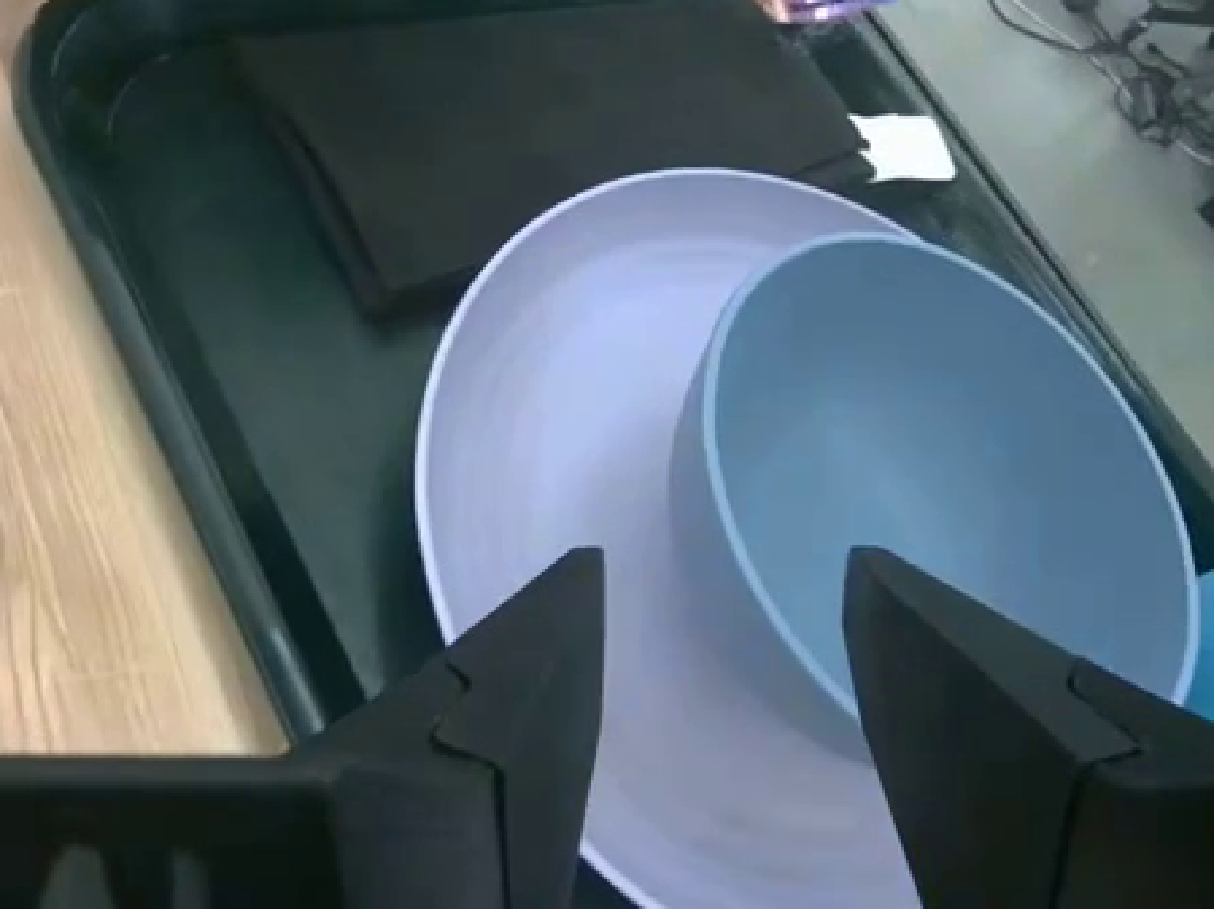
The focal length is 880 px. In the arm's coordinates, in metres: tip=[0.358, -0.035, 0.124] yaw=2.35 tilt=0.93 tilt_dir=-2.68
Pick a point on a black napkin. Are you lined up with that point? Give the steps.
Black napkin: at (559, 138)
Spot straight below the gripper: (469, 753)
Error right in the image ≈ 0.013 m
Error up in the image ≈ 0.227 m
Image right, in the arm's axes = (cos(yaw), sin(yaw)) = (cos(2.35), sin(2.35)) = (-0.703, 0.711)
Image up, in the arm's axes = (-sin(yaw), cos(yaw)) = (-0.711, -0.703)
Move = error right × image right + error up × image up = 0.013 × (-0.703, 0.711) + 0.227 × (-0.711, -0.703) = (-0.171, -0.150) m
New position = tip + move = (0.358, -0.035) + (-0.171, -0.150) = (0.187, -0.185) m
Length of the move = √((-0.171)² + (-0.150)²) = 0.227 m
Lined up (within 0.02 m)? 0.227 ≥ 0.02, so no
